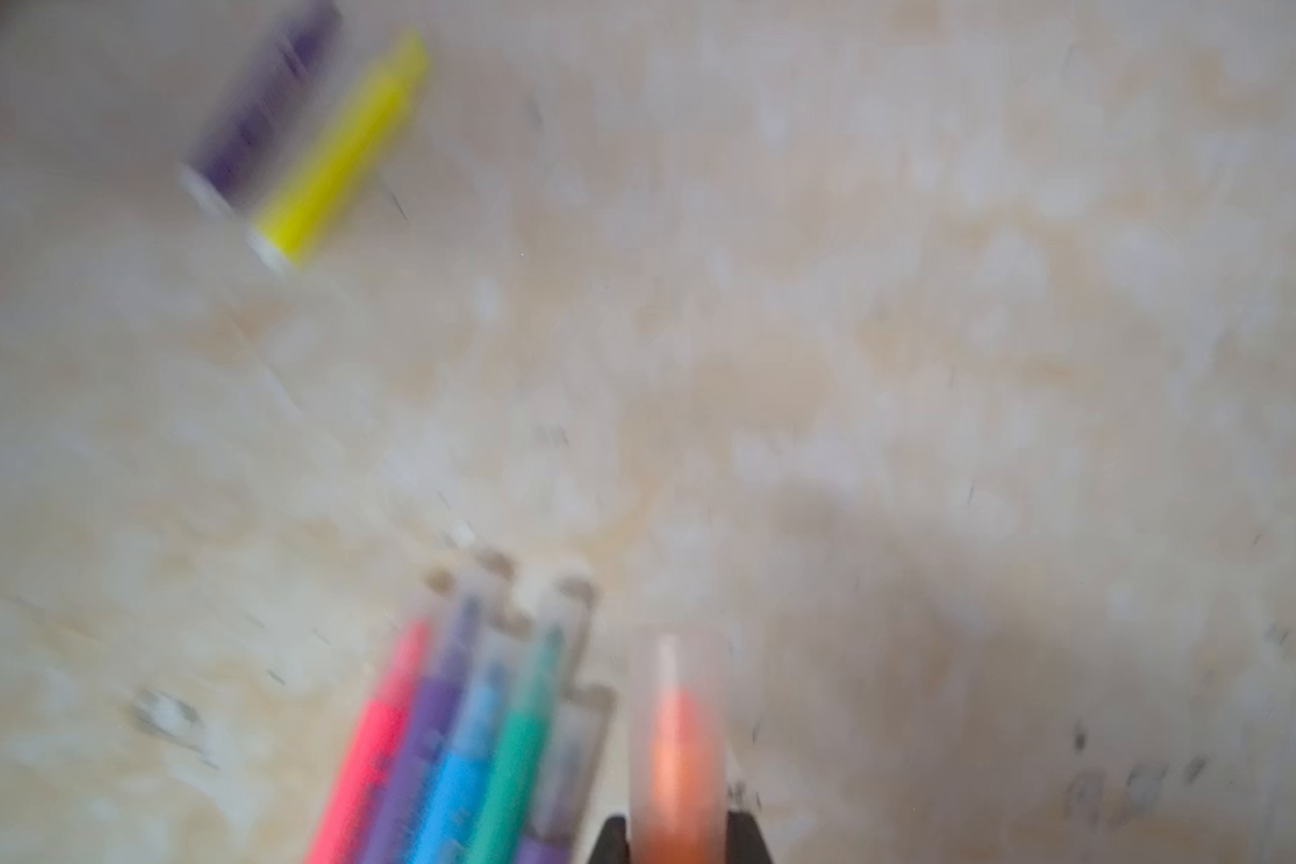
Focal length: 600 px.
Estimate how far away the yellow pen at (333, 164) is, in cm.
29.2
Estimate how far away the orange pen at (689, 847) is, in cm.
8.3
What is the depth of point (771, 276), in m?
0.235
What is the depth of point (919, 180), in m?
0.239
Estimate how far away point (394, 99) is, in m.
0.291
